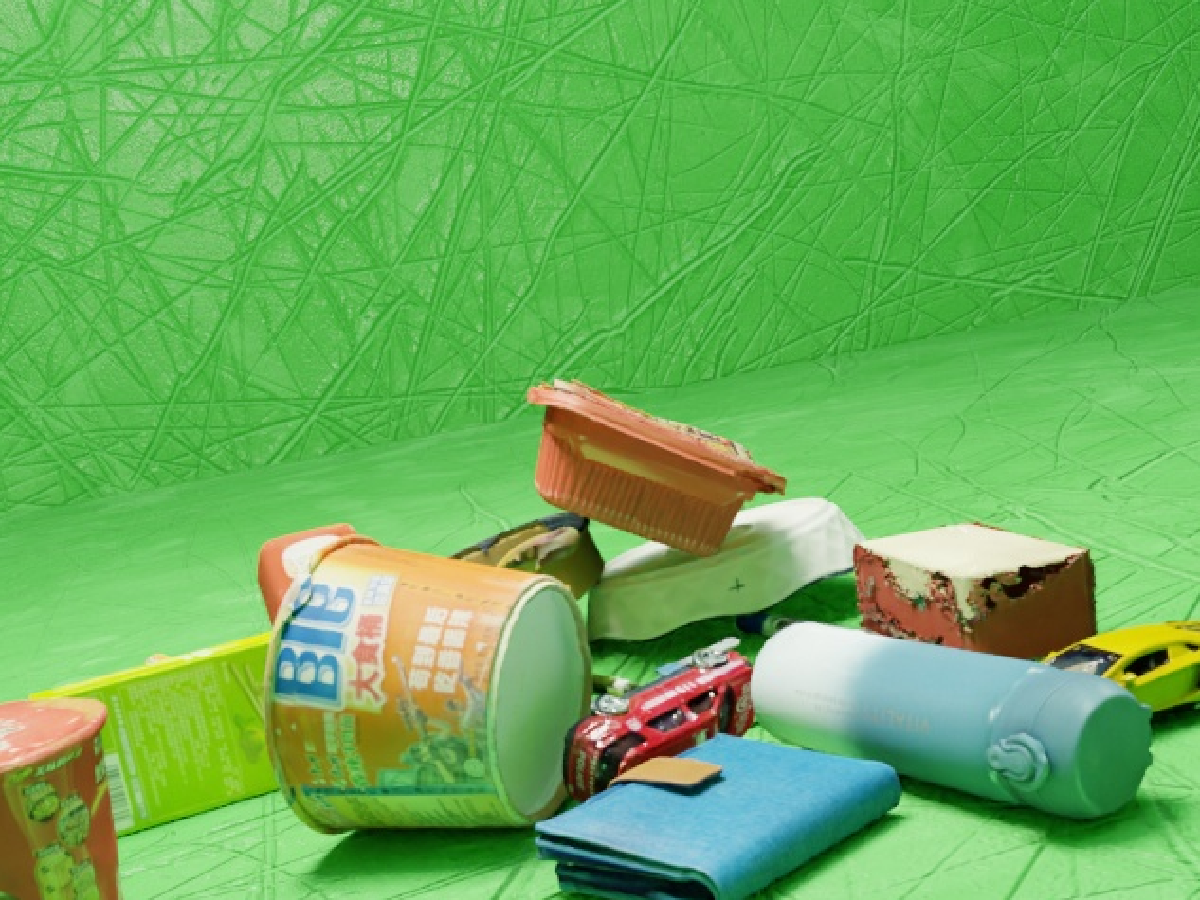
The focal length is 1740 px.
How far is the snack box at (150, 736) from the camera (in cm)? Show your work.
Edges: (53, 697), (265, 634)
Actual size: about 12.3 cm
Size in pixels = sqrt((265 - 53)^2 + (697 - 634)^2) = 221 px
Depth = focal length * actual size / size in pixels = 1740 * 12.3 / 221 = 96.8 cm
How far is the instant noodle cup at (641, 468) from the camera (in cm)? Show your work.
Edges: (526, 392), (784, 489)
Actual size: about 17.7 cm
Size in pixels = sqrt((784 - 526)^2 + (489 - 392)^2) = 276 px
Depth = focal length * actual size / size in pixels = 1740 * 17.7 / 276 = 111.6 cm
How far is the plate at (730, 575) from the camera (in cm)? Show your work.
Edges: (589, 618), (860, 531)
Actual size: about 19.7 cm
Size in pixels = sqrt((860 - 589)^2 + (618 - 531)^2) = 285 px
Depth = focal length * actual size / size in pixels = 1740 * 19.7 / 285 = 120.3 cm
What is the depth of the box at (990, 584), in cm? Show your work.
Edges: (854, 569), (1095, 606)
Actual size: about 14.1 cm
Size in pixels = sqrt((1095 - 854)^2 + (606 - 569)^2) = 244 px
Depth = focal length * actual size / size in pixels = 1740 * 14.1 / 244 = 100.5 cm
